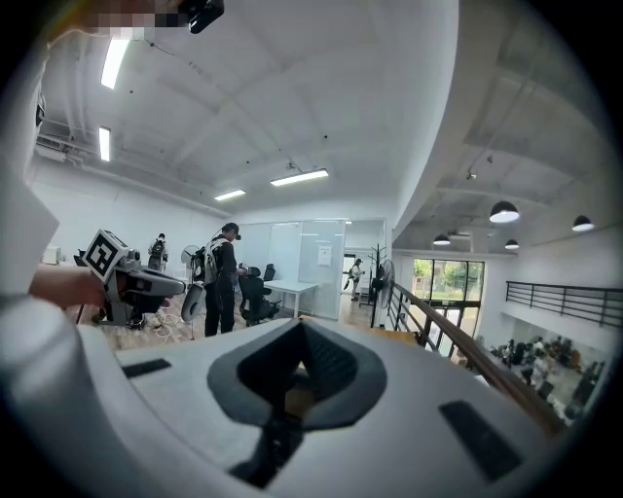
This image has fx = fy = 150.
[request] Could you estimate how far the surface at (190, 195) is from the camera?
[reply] 3820 millimeters
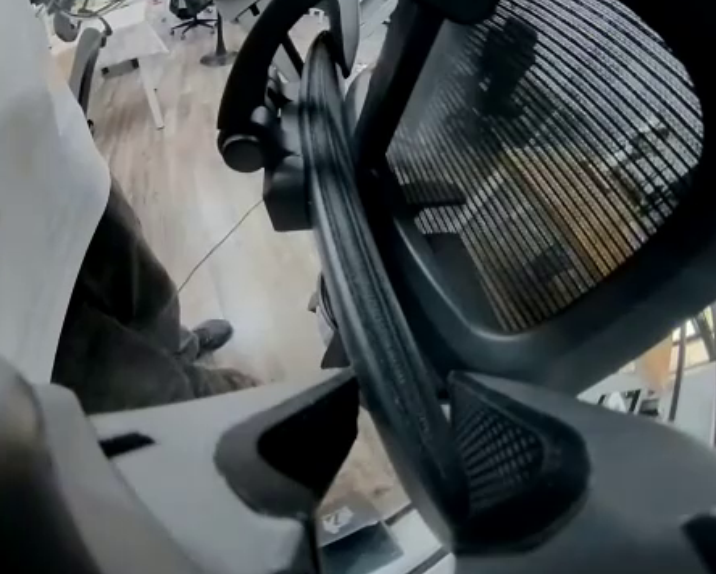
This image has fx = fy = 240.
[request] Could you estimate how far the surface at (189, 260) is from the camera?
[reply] 1108 millimeters
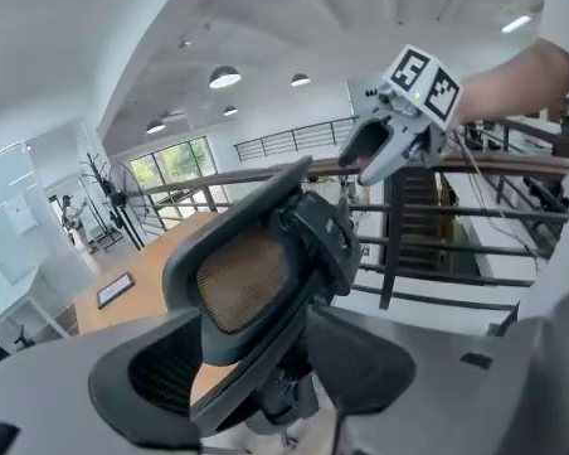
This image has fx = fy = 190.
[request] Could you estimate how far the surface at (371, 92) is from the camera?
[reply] 6185 millimeters
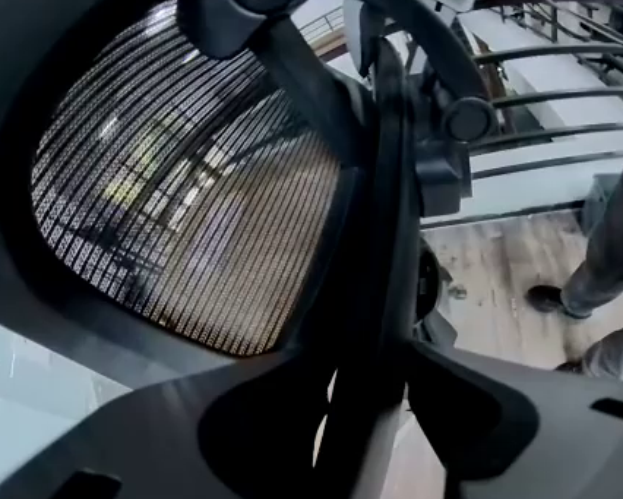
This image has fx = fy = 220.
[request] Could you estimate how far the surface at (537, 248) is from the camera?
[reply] 702 millimeters
